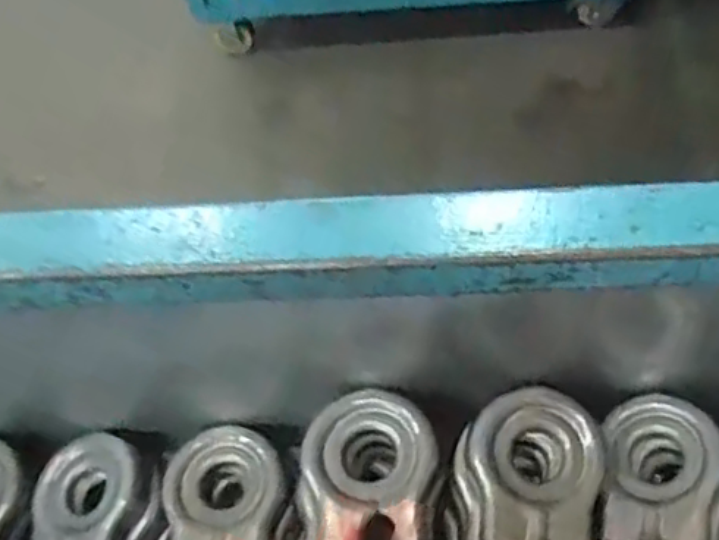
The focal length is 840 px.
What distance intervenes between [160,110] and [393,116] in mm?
565

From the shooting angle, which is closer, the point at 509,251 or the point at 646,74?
the point at 509,251

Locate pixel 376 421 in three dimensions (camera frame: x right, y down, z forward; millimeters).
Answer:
(13, 112, 622)

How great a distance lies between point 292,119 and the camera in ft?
6.781

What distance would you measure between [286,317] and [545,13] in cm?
136.5

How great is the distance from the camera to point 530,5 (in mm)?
1813

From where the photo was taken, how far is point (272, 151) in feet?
6.976

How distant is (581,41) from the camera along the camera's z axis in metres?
1.846

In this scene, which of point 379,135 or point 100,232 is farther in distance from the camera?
point 379,135

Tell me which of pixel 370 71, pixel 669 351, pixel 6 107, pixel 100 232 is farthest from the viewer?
pixel 370 71

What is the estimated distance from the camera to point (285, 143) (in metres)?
2.111

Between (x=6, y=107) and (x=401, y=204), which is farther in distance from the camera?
(x=6, y=107)

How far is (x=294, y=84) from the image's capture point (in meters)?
1.998

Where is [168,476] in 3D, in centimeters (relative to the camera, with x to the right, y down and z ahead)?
(-15.6, 17.0, 70.7)

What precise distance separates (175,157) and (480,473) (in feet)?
5.625

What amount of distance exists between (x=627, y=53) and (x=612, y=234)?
160.0cm

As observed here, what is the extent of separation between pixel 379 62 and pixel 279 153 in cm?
34.9

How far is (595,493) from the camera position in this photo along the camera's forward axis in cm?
57.4

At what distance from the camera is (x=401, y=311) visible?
0.653m

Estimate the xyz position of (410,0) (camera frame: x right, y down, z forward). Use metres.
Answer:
(0.111, -0.581, 1.832)

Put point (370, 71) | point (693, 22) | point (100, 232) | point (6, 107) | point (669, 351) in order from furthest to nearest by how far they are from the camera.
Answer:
1. point (370, 71)
2. point (693, 22)
3. point (6, 107)
4. point (669, 351)
5. point (100, 232)

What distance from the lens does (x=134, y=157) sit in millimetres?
2164

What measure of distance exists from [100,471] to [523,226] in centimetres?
48.8
